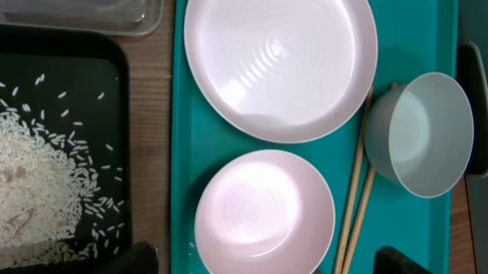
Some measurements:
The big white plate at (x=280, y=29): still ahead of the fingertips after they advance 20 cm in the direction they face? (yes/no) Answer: yes
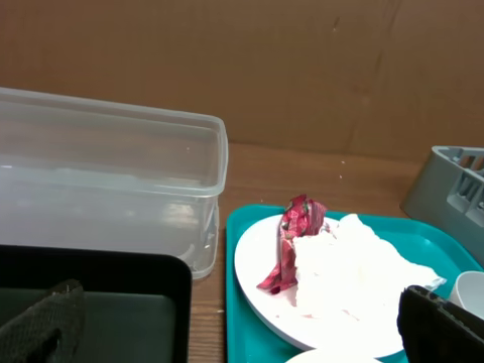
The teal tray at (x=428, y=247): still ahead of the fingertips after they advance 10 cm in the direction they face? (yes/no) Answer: yes
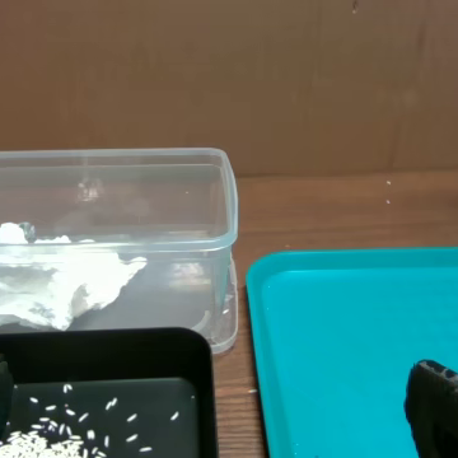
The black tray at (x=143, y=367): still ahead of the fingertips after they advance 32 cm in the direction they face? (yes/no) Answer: no
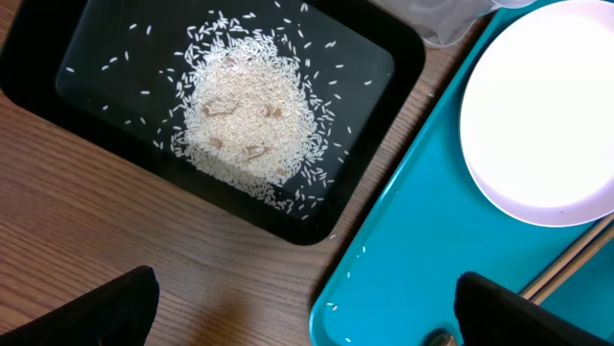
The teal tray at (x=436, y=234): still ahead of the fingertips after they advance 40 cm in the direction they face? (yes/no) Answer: no
